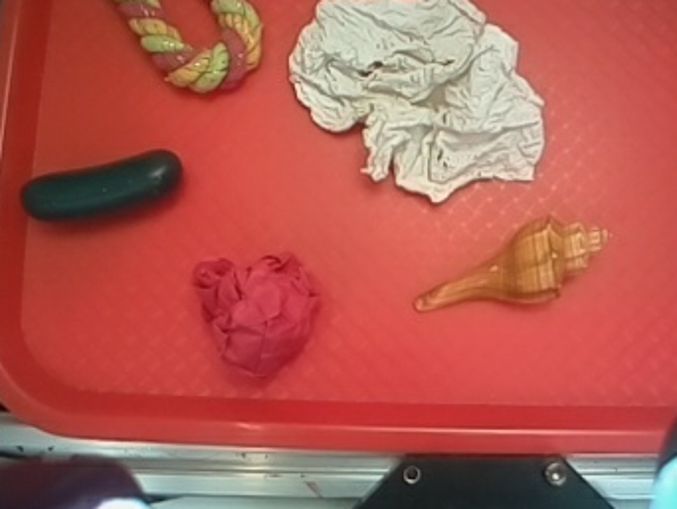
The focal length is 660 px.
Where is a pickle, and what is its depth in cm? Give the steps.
Location: (101, 185)
Edges: (24, 207), (180, 172)
Size in pixels = √((180 - 24)² + (207 - 172)²) = 160 px
Actual size ≈ 6.6 cm
Distance = focal length × actual size / size in pixels = 660 × 6.6 / 160 = 27.2 cm
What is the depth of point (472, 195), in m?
0.273
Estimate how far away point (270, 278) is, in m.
0.239
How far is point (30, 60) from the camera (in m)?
0.277
